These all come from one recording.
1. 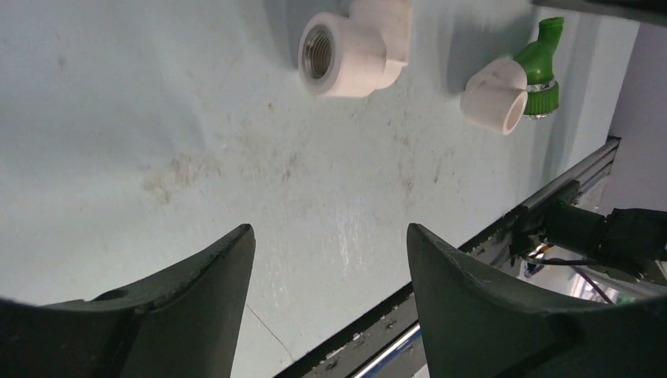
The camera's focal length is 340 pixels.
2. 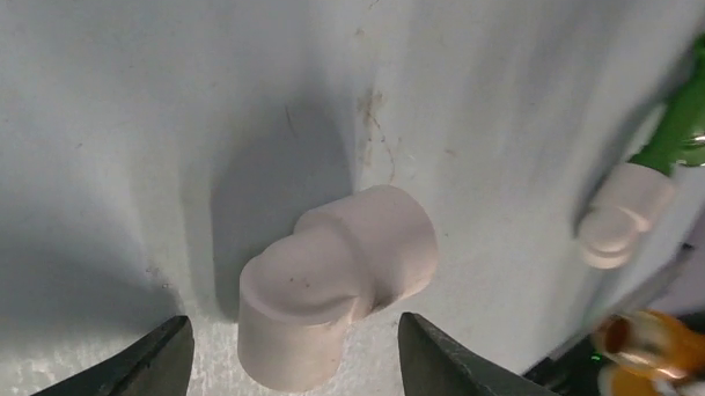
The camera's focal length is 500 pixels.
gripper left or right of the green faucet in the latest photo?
Left.
